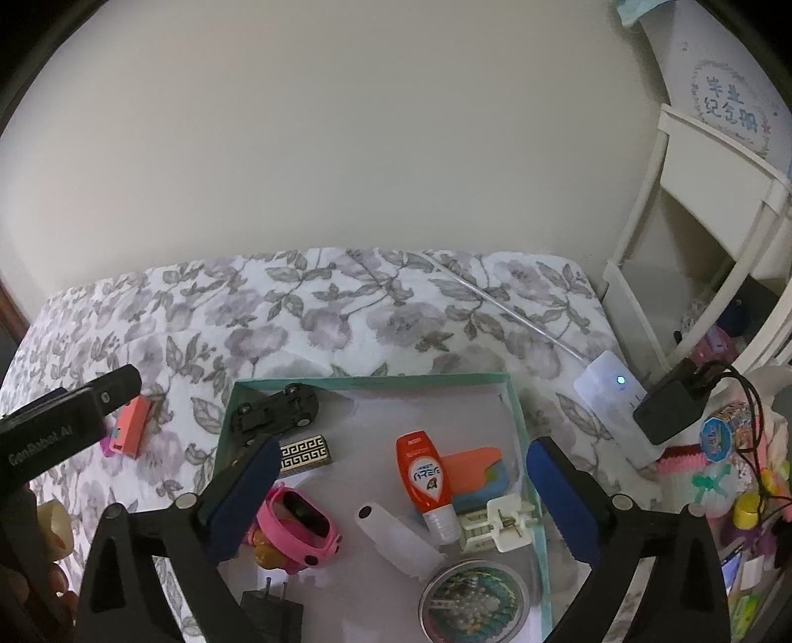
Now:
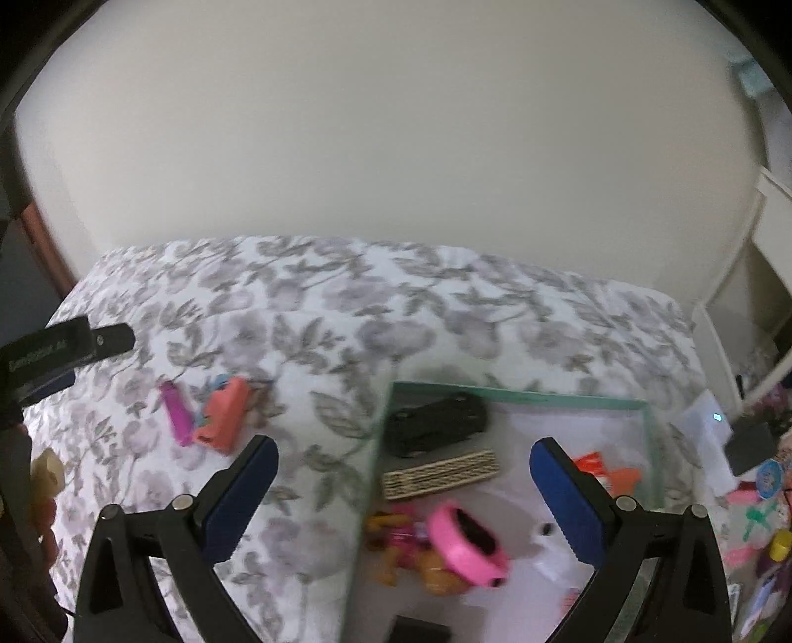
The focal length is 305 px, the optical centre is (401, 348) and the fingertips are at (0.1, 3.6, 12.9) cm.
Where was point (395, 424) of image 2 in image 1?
[238, 418]
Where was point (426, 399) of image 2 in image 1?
[264, 394]
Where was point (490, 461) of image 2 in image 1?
[320, 446]
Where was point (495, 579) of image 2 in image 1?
[309, 556]
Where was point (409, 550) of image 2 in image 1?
[249, 528]
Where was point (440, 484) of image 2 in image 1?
[274, 469]
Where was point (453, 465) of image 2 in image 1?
[285, 451]
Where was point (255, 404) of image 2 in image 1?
[153, 414]
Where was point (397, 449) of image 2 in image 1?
[237, 439]
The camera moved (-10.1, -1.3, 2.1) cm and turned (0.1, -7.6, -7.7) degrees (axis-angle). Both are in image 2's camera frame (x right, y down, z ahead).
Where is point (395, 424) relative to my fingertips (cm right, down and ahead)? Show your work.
Same point in image 1: (238, 418)
Lens distortion: too large to triangulate
Estimated depth: about 20.5 cm
Right of the camera = (x - centre x) * depth / focal length = (395 - 401) * 20.5 / 305 = -0.4 cm
Down from the camera = (y - centre y) * depth / focal length = (424 - 348) * 20.5 / 305 = 5.1 cm
Offset = (right, down, depth) - fingertips = (-0.4, 5.1, 20.5) - (0.1, 3.6, 12.9) = (-0.5, 1.5, 7.6) cm
Between the fingers? no
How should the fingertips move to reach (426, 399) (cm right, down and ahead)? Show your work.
Same point in image 1: (264, 394)
Lens distortion: too large to triangulate
Estimated depth: about 22.5 cm
Right of the camera = (x - centre x) * depth / focal length = (426 - 401) * 22.5 / 305 = 1.8 cm
Down from the camera = (y - centre y) * depth / focal length = (399 - 348) * 22.5 / 305 = 3.8 cm
Offset = (right, down, depth) - fingertips = (1.8, 3.8, 22.5) - (0.1, 3.6, 12.9) = (1.7, 0.2, 9.6) cm
Between the fingers? no
